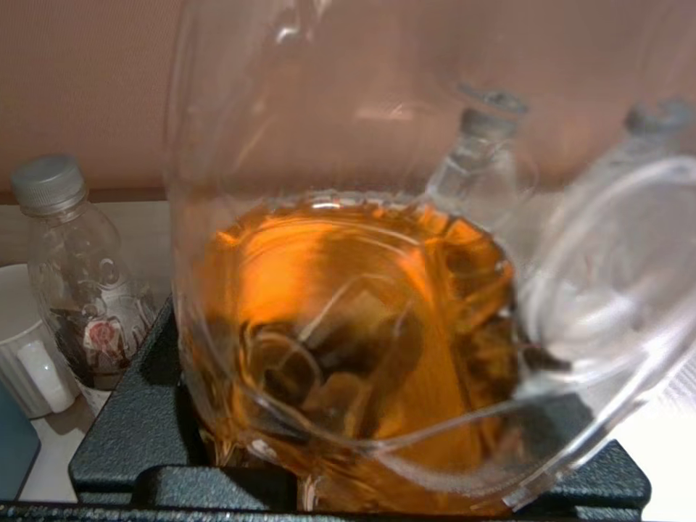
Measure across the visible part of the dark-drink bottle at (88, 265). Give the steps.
Real span ≈ 5.5 cm
Opposite edges: (34, 294), (121, 248)
Span in the image = √((121 − 34)² + (294 − 248)²) = 98 px
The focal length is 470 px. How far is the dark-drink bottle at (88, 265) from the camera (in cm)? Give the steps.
Distance from the camera = focal length × real span ÷ span in the image = 470 × 5.5 ÷ 98 = 26.4 cm
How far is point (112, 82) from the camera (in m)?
0.322
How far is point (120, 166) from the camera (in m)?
0.365
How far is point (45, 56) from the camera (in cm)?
31.1
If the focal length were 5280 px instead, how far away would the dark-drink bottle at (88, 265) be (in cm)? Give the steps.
Distance from the camera = focal length × real span ÷ span in the image = 5280 × 5.5 ÷ 98 = 296.3 cm
